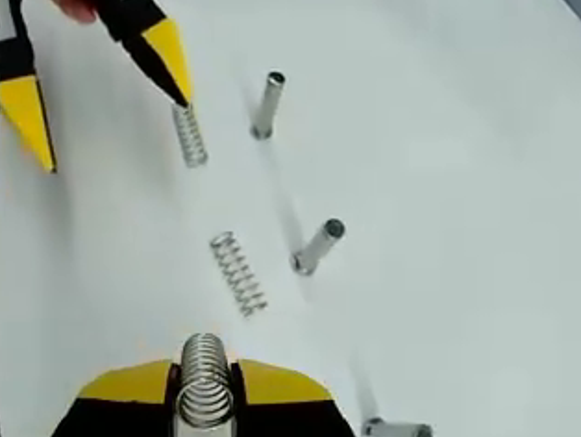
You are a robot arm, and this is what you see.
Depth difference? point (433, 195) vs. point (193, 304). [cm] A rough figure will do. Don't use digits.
eight centimetres
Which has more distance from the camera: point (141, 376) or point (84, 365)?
point (84, 365)
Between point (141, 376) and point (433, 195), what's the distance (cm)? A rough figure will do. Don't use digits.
twenty-seven centimetres
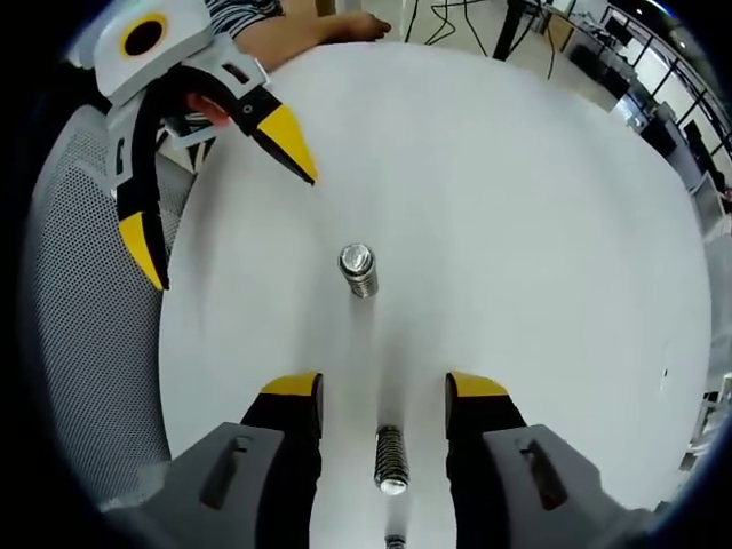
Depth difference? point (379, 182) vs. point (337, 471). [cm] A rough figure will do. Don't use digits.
five centimetres
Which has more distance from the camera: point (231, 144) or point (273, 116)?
point (231, 144)
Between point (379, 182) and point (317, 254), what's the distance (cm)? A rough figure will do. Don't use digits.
seven centimetres
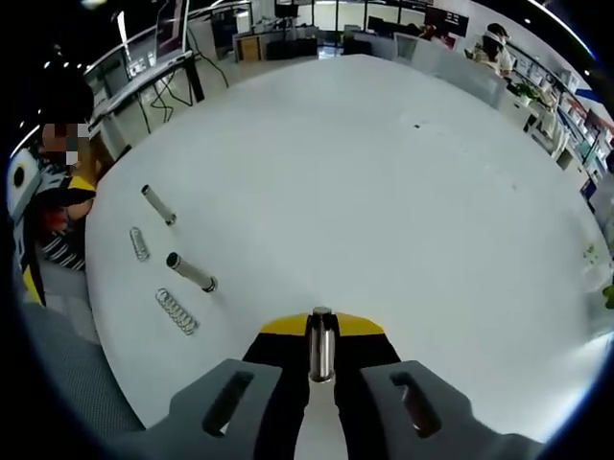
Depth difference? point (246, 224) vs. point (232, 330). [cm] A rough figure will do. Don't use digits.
six centimetres
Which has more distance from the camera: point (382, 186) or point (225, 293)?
point (382, 186)
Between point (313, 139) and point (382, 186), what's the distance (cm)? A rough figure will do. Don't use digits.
twelve centimetres
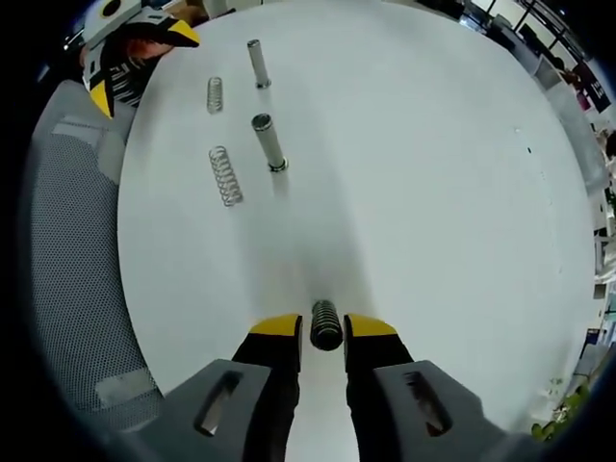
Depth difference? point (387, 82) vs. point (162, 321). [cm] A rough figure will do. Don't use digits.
four centimetres
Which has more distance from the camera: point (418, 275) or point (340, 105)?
point (340, 105)
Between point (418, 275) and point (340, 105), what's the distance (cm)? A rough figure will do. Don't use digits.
sixteen centimetres
